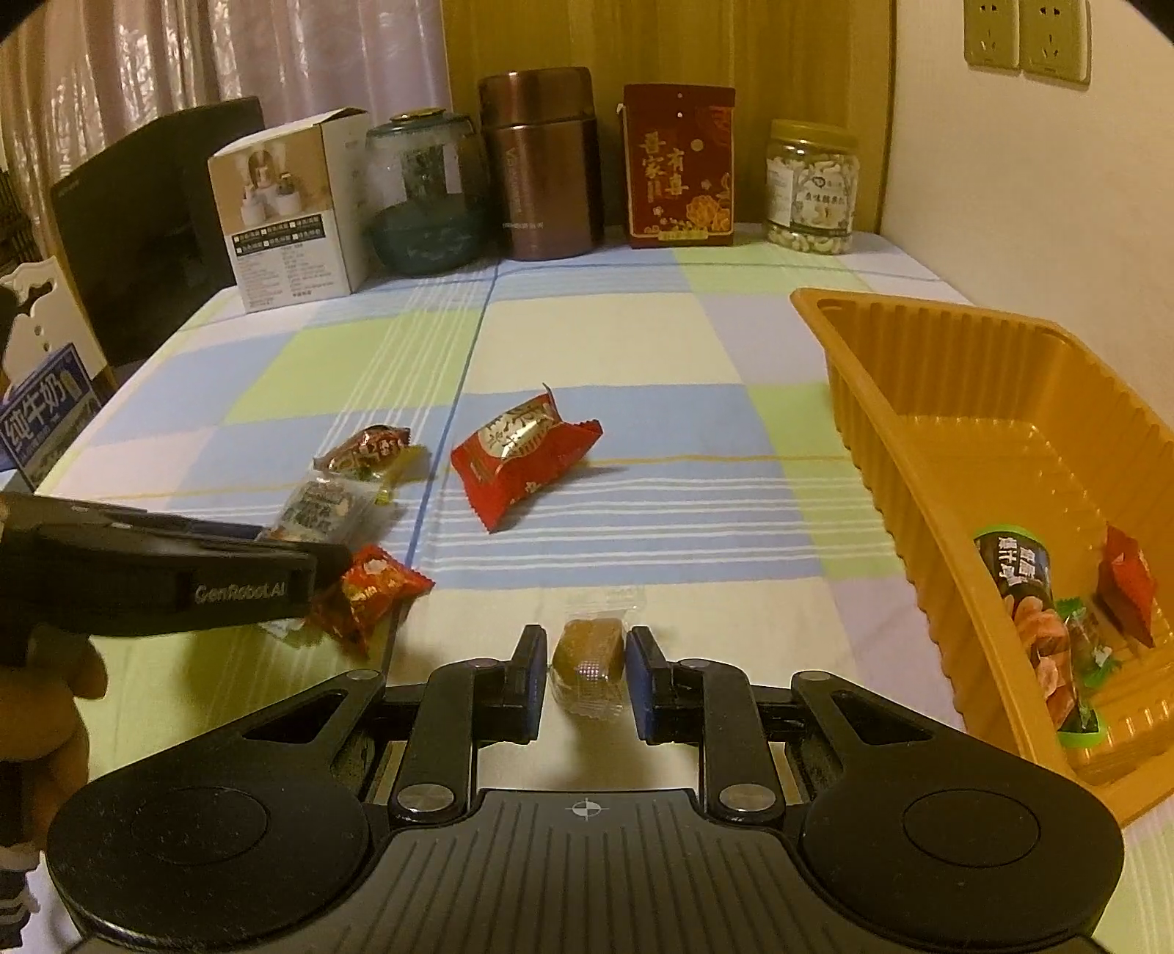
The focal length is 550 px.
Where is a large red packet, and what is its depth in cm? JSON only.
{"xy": [518, 456], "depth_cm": 23.7}
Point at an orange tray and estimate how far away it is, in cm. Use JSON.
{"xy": [918, 382], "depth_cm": 26.6}
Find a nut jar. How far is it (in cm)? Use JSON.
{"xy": [811, 188], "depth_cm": 44.2}
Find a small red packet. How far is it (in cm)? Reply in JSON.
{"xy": [371, 595], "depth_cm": 19.7}
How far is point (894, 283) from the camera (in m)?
0.439
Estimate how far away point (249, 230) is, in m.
0.419
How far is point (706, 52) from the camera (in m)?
0.423
